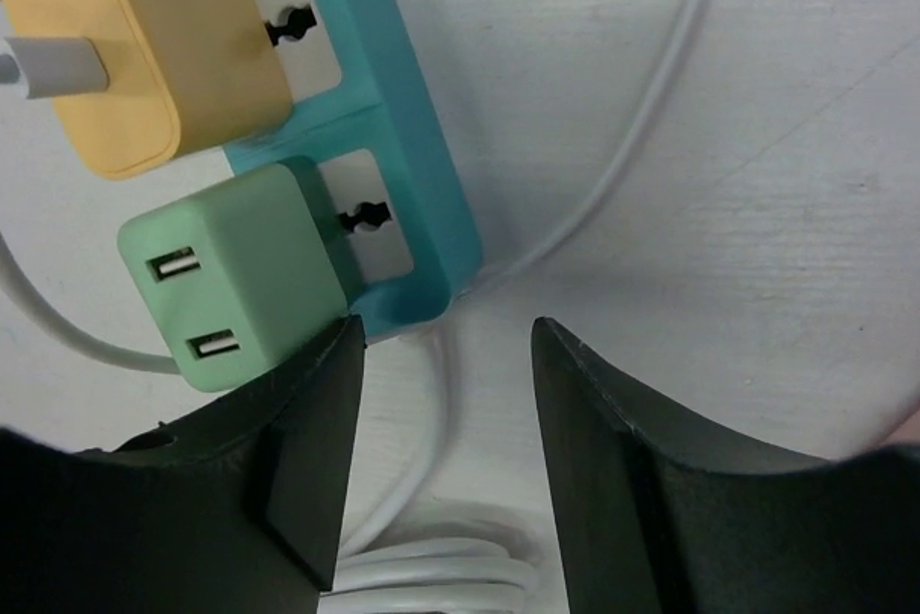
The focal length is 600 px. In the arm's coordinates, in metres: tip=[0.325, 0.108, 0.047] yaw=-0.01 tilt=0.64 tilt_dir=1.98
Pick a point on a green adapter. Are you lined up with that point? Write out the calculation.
Green adapter: pixel (243, 266)
Spot straight below the gripper: (481, 285)
Gap right in the image ≈ -0.030 m
Gap up in the image ≈ 0.026 m
Image right, in the arm's axes = (cos(yaw), sin(yaw)) = (cos(-0.01), sin(-0.01)) = (1.000, -0.010)
Image up, in the arm's axes = (-sin(yaw), cos(yaw)) = (0.010, 1.000)
Move = gap right * image right + gap up * image up = -0.030 * (1.000, -0.010) + 0.026 * (0.010, 1.000) = (-0.030, 0.026) m
Goal = tip + move = (0.325, 0.108) + (-0.030, 0.026) = (0.295, 0.134) m
Length of the move = sqrt((-0.030)^2 + 0.026^2) = 0.040 m
Lined up (within 0.02 m)? 0.040 >= 0.02, so no
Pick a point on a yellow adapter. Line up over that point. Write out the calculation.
Yellow adapter: pixel (172, 23)
Spot straight below the gripper: (481, 285)
Gap right in the image ≈ -0.045 m
Gap up in the image ≈ 0.072 m
Image right, in the arm's axes = (cos(yaw), sin(yaw)) = (cos(-0.01), sin(-0.01)) = (1.000, -0.010)
Image up, in the arm's axes = (-sin(yaw), cos(yaw)) = (0.010, 1.000)
Move = gap right * image right + gap up * image up = -0.045 * (1.000, -0.010) + 0.072 * (0.010, 1.000) = (-0.044, 0.072) m
Goal = tip + move = (0.325, 0.108) + (-0.044, 0.072) = (0.281, 0.180) m
Length of the move = sqrt((-0.044)^2 + 0.072^2) = 0.084 m
Lined up already (within 0.02 m)? 0.084 >= 0.02, so no
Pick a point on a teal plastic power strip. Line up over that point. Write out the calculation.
Teal plastic power strip: pixel (381, 112)
Spot straight below the gripper: (481, 285)
Gap right in the image ≈ -0.018 m
Gap up in the image ≈ 0.053 m
Image right, in the arm's axes = (cos(yaw), sin(yaw)) = (cos(-0.01), sin(-0.01)) = (1.000, -0.010)
Image up, in the arm's axes = (-sin(yaw), cos(yaw)) = (0.010, 1.000)
Move = gap right * image right + gap up * image up = -0.018 * (1.000, -0.010) + 0.053 * (0.010, 1.000) = (-0.017, 0.053) m
Goal = tip + move = (0.325, 0.108) + (-0.017, 0.053) = (0.308, 0.161) m
Length of the move = sqrt((-0.017)^2 + 0.053^2) = 0.056 m
Lined up already (within 0.02 m)? 0.056 >= 0.02, so no
